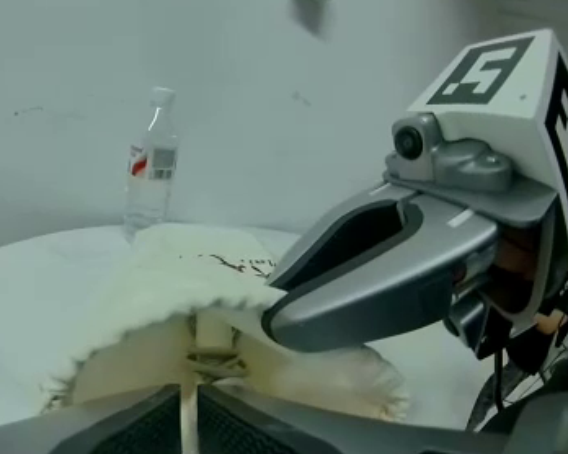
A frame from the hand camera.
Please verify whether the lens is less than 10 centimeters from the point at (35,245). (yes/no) no
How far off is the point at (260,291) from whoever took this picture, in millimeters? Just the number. 114
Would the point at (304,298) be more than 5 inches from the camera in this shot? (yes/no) no
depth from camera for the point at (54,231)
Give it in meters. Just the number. 0.298
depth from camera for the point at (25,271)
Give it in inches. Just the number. 6.8
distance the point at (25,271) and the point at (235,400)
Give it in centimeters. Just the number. 28.8
